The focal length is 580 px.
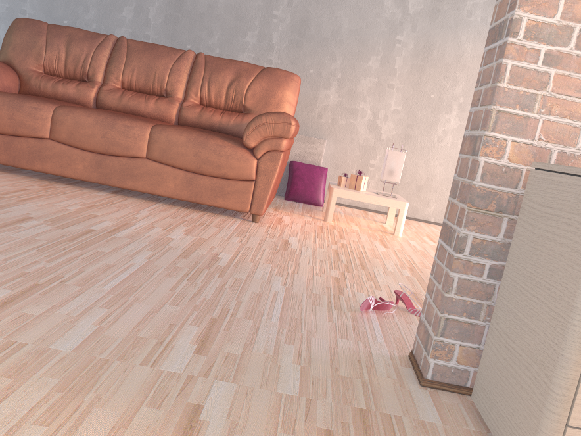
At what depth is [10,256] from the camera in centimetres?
190

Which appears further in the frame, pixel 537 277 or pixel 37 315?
pixel 37 315

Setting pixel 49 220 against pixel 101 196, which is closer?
pixel 49 220

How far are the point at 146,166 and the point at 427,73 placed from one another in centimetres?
267

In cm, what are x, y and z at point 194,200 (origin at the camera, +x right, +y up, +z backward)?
(-55, 10, -338)

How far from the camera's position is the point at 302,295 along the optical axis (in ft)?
6.89

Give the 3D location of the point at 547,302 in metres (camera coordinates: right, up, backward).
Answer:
(0.50, -0.16, -1.11)

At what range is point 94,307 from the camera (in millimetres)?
1603

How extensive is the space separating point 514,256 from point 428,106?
12.5 ft

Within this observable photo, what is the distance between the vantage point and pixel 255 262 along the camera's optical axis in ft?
8.05

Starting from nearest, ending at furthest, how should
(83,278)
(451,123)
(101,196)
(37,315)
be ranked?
(37,315), (83,278), (101,196), (451,123)

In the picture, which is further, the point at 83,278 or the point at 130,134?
the point at 130,134

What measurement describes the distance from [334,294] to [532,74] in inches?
43.8

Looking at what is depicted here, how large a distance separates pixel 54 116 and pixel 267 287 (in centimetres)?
194

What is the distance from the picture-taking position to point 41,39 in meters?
4.01

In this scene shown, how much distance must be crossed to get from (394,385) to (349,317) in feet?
1.65

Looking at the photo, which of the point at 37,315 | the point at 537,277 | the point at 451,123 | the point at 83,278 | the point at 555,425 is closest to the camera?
the point at 555,425

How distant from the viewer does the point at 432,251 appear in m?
3.62

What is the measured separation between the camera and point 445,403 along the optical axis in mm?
1406

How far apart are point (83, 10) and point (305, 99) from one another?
200cm

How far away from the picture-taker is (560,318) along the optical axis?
3.43 ft

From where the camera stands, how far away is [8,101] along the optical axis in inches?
132

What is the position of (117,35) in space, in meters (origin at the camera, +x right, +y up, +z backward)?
(-1.45, 1.53, -4.98)
